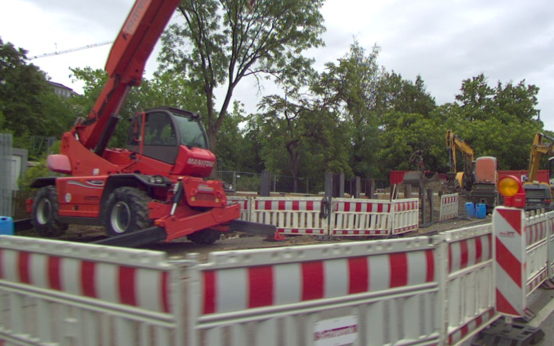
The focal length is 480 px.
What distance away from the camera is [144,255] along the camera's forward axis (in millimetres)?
8701

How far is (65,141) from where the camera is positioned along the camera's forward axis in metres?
12.5

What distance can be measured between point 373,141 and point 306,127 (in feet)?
17.6

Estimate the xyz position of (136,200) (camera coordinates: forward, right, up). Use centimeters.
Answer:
(897, -265, -49)

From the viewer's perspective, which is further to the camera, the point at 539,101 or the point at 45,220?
the point at 539,101

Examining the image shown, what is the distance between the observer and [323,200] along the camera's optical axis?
41.5 feet

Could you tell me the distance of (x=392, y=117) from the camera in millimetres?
43958

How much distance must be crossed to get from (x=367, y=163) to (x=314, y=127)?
465 centimetres

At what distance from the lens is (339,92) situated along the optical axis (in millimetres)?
30659

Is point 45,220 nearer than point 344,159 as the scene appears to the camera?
Yes

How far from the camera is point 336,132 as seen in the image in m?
33.6

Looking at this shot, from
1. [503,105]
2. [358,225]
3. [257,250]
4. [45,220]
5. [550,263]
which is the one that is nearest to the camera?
[550,263]

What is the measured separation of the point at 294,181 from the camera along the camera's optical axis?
3339 centimetres

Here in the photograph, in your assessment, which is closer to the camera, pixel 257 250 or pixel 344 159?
pixel 257 250

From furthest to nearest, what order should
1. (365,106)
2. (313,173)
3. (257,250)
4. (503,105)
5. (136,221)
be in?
(503,105)
(313,173)
(365,106)
(257,250)
(136,221)

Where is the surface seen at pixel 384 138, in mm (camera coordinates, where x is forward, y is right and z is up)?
(41222, 9247, 2826)

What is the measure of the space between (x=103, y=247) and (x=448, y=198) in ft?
49.2

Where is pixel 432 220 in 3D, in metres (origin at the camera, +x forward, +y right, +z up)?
(20.21, 6.54, -1.93)

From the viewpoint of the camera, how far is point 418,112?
1684 inches

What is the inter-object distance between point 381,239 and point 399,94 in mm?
36758

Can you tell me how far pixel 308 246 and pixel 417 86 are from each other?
39.2m

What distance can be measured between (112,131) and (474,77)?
49319mm

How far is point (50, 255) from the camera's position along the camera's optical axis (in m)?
7.72
